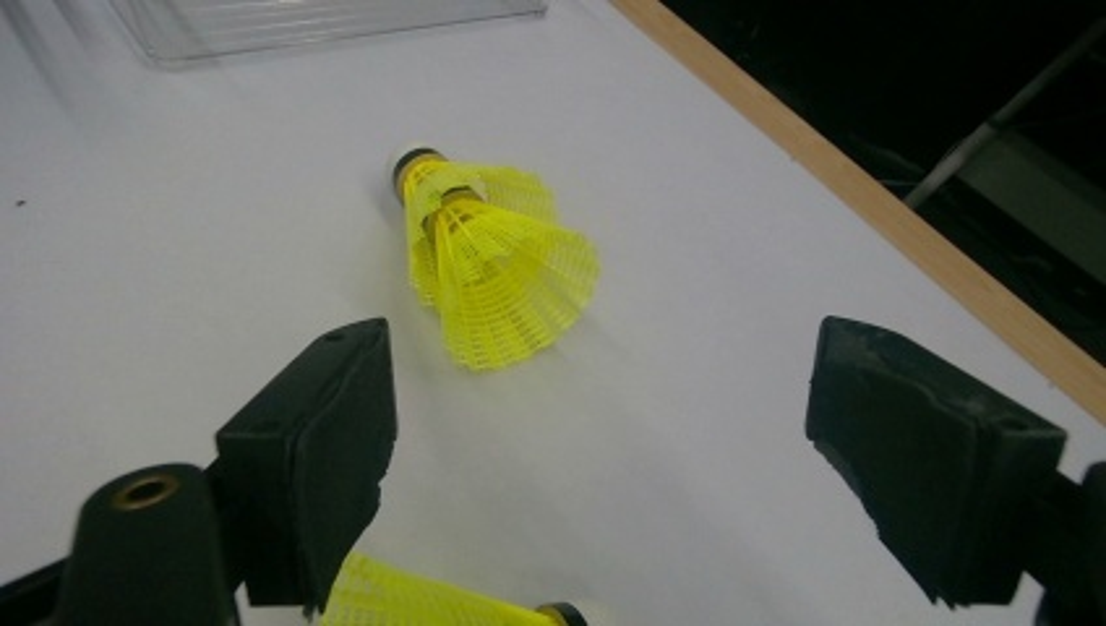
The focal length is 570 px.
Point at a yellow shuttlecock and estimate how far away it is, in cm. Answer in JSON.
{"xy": [489, 256], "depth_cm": 21.9}
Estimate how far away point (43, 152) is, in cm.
22.0
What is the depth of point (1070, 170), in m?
1.289
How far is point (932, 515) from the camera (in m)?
0.069
